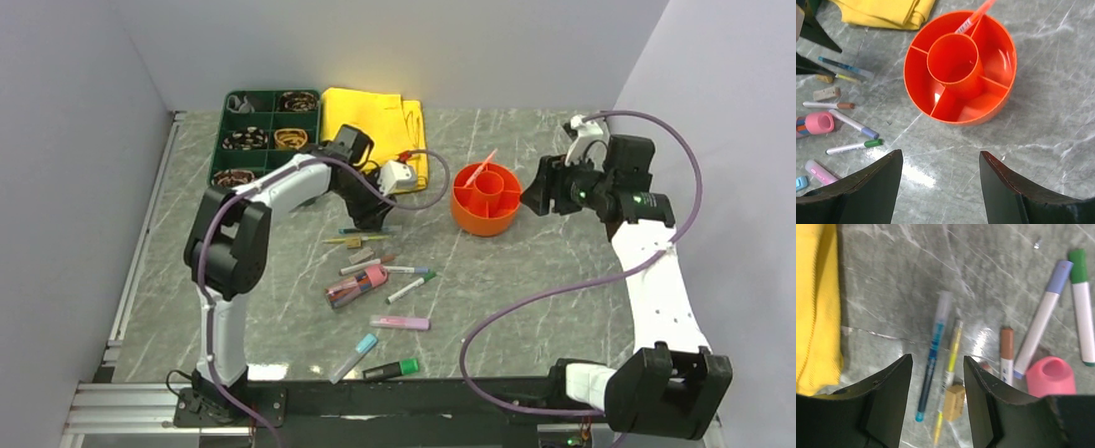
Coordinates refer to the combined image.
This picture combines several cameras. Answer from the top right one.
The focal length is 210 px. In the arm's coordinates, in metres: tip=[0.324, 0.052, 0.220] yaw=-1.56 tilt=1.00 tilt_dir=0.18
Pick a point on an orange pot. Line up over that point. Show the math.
Orange pot: pixel (994, 57)
Where the gripper would land: (979, 152)
Offset right in the image: about 0.030 m
Offset up in the image: about 0.149 m
Image right, in the arm's axes = (cos(yaw), sin(yaw)) = (cos(-1.56), sin(-1.56)) = (0.011, -1.000)
Image up, in the arm's axes = (-sin(yaw), cos(yaw)) = (1.000, 0.011)
Move = offset right * image right + offset up * image up = 0.030 * (0.011, -1.000) + 0.149 * (1.000, 0.011) = (0.149, -0.028) m
Target = tip + move = (0.324, 0.052) + (0.149, -0.028) = (0.473, 0.024) m
Distance to move = sqrt(0.149^2 + (-0.028)^2) = 0.152 m
Lined up before the move (within 0.02 m)? 0.152 >= 0.02, so no
